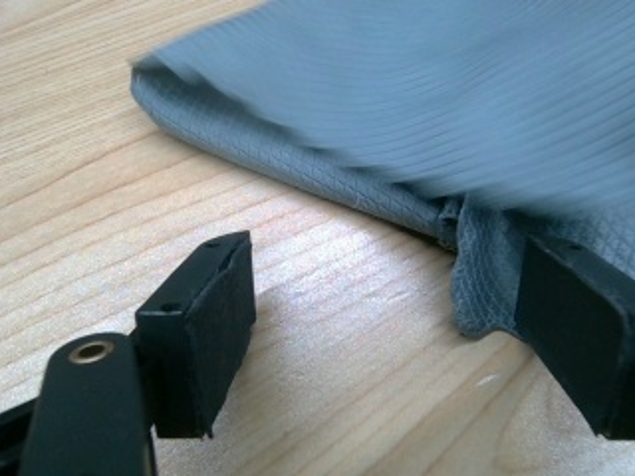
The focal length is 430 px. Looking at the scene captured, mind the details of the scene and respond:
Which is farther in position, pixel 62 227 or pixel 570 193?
pixel 62 227

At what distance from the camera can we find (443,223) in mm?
101

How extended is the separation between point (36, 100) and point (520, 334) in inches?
6.50

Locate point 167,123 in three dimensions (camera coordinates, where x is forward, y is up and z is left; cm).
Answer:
(12.5, 3.2, 4.2)

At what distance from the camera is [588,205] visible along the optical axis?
0.09m

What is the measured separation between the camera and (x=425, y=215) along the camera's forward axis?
0.11m

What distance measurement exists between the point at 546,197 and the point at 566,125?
0.02 metres

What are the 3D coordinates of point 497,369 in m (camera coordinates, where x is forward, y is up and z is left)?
(0.097, -0.030, -0.042)

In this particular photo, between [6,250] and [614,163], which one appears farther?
[6,250]

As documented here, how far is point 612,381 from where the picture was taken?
61 millimetres

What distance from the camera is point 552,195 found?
88 mm

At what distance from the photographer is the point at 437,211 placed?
0.10m

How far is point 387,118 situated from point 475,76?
0.03m

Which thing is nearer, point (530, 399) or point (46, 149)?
point (530, 399)

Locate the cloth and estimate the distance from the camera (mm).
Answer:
(481,119), 103 mm

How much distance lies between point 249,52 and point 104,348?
0.09m

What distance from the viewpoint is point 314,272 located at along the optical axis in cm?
11.2

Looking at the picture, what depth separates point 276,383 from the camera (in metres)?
0.10
